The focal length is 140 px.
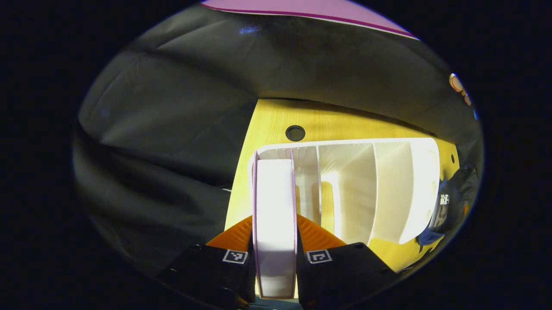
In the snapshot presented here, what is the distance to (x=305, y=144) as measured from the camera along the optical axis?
0.163m

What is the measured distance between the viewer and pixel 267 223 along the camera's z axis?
0.340 ft

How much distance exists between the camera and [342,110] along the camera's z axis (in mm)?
381

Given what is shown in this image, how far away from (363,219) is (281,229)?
6.55 inches

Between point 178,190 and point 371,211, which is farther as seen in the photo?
point 178,190

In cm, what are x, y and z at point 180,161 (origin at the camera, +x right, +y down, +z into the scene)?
(-31.4, 1.5, 37.0)

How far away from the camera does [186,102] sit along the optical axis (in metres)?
0.229

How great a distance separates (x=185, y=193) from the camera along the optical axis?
0.411 meters

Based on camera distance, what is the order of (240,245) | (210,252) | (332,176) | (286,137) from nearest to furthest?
(210,252), (240,245), (332,176), (286,137)

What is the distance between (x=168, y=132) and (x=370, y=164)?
0.423 meters

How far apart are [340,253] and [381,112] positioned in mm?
380

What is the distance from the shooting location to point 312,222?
11.9 cm

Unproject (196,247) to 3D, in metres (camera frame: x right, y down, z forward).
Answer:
(-0.054, 0.070, 0.062)

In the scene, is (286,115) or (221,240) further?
(286,115)

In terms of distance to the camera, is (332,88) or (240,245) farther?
(332,88)

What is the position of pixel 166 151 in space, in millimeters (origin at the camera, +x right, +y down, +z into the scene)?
(-313, -17, 299)

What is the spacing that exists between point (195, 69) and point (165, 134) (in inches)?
7.73

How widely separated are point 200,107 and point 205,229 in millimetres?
558

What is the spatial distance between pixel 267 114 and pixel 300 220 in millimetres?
358

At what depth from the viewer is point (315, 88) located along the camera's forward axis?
0.774 feet

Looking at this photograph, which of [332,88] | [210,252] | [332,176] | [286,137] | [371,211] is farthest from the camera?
[286,137]

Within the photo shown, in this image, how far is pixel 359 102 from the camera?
0.257 m

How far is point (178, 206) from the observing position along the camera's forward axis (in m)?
0.384
